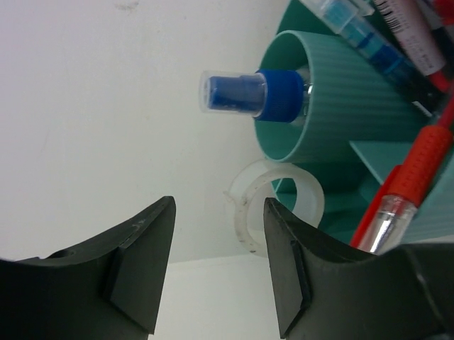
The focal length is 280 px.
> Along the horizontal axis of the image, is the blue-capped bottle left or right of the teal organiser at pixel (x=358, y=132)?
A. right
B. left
B
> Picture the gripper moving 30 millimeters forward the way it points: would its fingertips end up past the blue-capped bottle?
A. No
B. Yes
B
